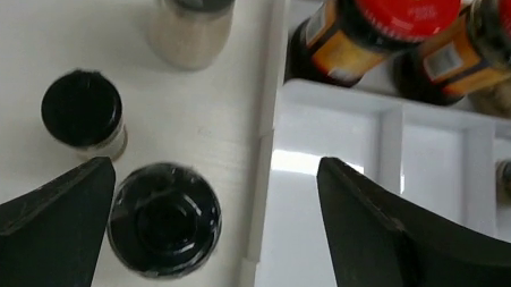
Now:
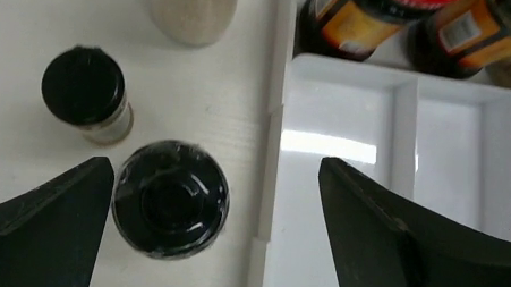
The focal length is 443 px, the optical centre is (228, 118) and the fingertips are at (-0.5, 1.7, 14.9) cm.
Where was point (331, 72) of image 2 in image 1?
[320, 97]
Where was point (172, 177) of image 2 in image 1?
[166, 199]
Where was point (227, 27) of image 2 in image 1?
[220, 52]
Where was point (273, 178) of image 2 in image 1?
[263, 199]
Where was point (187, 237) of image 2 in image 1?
[180, 258]
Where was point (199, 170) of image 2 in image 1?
[193, 192]
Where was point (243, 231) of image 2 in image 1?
[233, 252]
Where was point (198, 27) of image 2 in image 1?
[193, 52]
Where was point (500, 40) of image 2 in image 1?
[480, 70]
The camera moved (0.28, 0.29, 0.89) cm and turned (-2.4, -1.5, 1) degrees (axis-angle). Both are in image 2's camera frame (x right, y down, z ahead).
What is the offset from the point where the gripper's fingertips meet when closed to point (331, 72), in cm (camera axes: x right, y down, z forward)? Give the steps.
Same point in image 1: (320, 97)
Lens distortion: small
With the camera's turn undone = (320, 97) rotated by (2.4, 1.5, -1) degrees = (332, 76)
Parallax in y = 76 - 72 = 4 px, too small to triangulate
Estimated depth: about 33.2 cm
Right of the camera = (x - centre x) * depth / focal length = (331 - 228) * 33.2 / 443 = 7.7 cm
Down from the camera = (y - centre y) * depth / focal length = (72 - 118) * 33.2 / 443 = -3.4 cm
Offset = (right, down, depth) - fingertips = (7.7, -3.4, 33.2) - (-0.5, 1.7, 14.9) = (8.2, -5.1, 18.3) cm
Between the fingers? no
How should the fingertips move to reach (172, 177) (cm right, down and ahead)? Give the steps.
Same point in image 1: (166, 199)
Lens distortion: small
With the camera's turn undone = (166, 199) rotated by (2.4, 1.5, -1) degrees = (179, 181)
Parallax in x = 179 - 172 = 7 px, too small to triangulate
Estimated depth: about 20.3 cm
Right of the camera = (x - centre x) * depth / focal length = (172 - 228) * 20.3 / 443 = -2.6 cm
Down from the camera = (y - centre y) * depth / focal length = (177 - 118) * 20.3 / 443 = 2.7 cm
Offset = (right, down, depth) - fingertips = (-2.6, 2.7, 20.3) - (-0.5, 1.7, 14.9) = (-2.1, 1.0, 5.4) cm
Between the fingers? no
